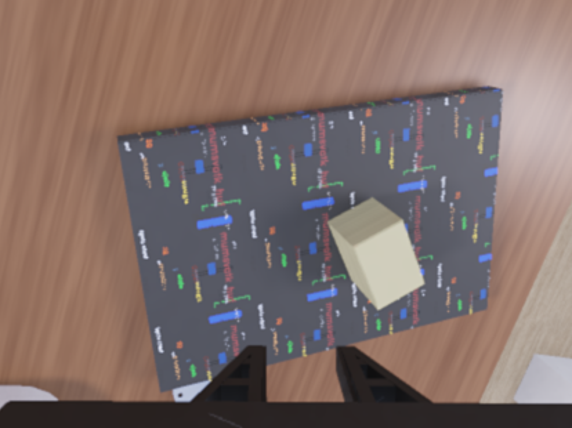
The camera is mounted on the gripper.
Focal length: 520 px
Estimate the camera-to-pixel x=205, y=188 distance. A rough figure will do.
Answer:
0.30m
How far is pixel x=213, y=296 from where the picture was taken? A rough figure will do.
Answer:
0.33m
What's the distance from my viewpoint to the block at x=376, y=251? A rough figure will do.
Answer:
0.31m
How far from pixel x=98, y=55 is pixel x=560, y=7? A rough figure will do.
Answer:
0.30m
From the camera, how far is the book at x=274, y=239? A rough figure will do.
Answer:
0.33m
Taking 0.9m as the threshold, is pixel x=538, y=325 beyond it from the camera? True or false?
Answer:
true
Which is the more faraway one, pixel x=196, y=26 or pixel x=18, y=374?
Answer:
pixel x=18, y=374
